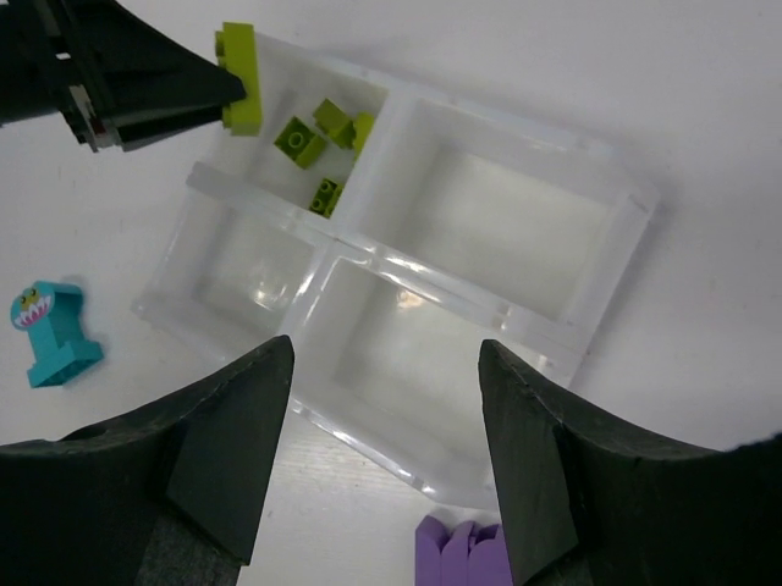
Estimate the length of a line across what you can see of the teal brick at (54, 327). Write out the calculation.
True span: about 10.2 cm
Endpoints: (41, 281), (69, 379)
Apparent span = sqrt((69 - 41)^2 + (379 - 281)^2) = 102 px
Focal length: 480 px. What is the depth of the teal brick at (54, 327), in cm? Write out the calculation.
Distance = focal length * true span / apparent span = 480 * 10.2 / 102 = 48.0 cm
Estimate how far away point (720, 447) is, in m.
0.32
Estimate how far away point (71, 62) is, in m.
0.24
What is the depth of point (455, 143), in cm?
37.7
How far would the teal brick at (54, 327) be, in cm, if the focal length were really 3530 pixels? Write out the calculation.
Distance = focal length * true span / apparent span = 3530 * 10.2 / 102 = 353.0 cm
